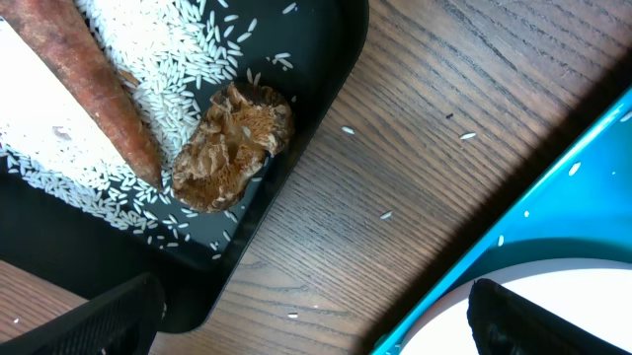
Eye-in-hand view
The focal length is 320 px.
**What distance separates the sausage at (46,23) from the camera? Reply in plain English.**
12.5 centimetres or so.

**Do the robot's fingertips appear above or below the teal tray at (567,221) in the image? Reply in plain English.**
The robot's fingertips appear below the teal tray at (567,221) in the image.

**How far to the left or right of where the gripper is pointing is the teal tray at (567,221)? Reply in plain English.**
12.5 centimetres right to line up with the teal tray at (567,221).

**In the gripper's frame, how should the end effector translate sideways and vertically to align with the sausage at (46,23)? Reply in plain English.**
To line the gripper up with the sausage at (46,23) in its own frame, it should move 10.5 centimetres left and 7.2 centimetres up.

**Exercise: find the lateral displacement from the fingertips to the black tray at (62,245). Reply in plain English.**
Should be 13.6 centimetres left.

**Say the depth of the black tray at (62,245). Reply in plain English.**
Depth: 17.0 centimetres.

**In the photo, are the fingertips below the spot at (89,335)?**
No.

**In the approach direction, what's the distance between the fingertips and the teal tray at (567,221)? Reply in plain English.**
6.2 centimetres forward.

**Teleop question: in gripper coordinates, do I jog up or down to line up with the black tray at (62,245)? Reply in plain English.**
In the gripper's own frame, pointing straight at the black tray at (62,245) requires the gripper to move down.

